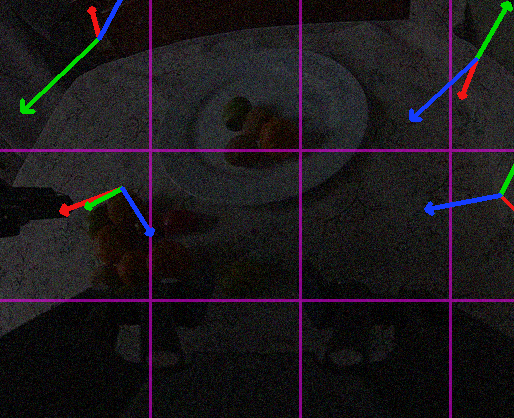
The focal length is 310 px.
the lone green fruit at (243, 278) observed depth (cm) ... 20.3
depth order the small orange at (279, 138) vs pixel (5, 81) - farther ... pixel (5, 81)
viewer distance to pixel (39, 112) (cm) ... 56.1
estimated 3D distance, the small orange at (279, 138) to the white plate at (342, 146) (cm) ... 5.3
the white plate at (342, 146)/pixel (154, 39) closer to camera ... white plate at (342, 146)
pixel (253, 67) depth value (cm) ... 32.8
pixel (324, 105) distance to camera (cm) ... 28.2
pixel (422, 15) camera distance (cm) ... 26.1
